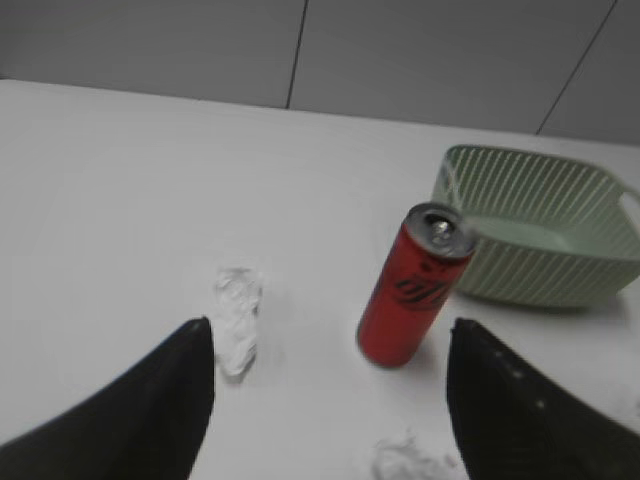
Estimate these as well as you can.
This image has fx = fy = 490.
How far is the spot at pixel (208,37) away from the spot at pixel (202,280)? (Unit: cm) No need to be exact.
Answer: 33 cm
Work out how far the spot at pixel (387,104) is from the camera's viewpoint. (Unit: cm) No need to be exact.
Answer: 71 cm
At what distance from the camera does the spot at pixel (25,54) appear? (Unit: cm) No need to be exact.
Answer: 62 cm
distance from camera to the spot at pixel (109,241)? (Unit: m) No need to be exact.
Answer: 0.47 m
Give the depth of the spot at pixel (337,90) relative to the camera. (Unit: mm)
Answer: 686 mm
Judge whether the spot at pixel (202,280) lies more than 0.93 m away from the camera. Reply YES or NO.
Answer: NO
